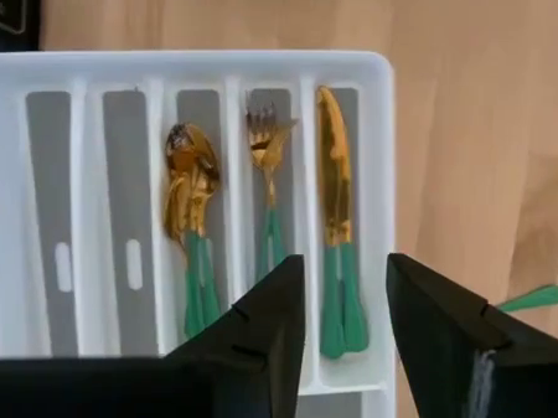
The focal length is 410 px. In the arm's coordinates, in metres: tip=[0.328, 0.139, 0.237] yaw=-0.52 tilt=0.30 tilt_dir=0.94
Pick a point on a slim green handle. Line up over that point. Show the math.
Slim green handle: pixel (548, 295)
Going straight down, the gripper lands at: (313, 215)
Offset right in the image ≈ 0.225 m
Offset up in the image ≈ -0.079 m
Image right, in the arm's axes = (cos(yaw), sin(yaw)) = (cos(-0.52), sin(-0.52)) = (0.868, -0.497)
Image up, in the arm's axes = (-sin(yaw), cos(yaw)) = (0.497, 0.868)
Move = offset right × image right + offset up × image up = 0.225 × (0.868, -0.497) + (-0.079) × (0.497, 0.868) = (0.156, -0.180) m
Target = tip + move = (0.328, 0.139) + (0.156, -0.180) = (0.484, -0.041) m
Length of the move = √(0.156² + (-0.180)²) = 0.238 m
Lined up already (within 0.02 m)? 0.238 ≥ 0.02, so no
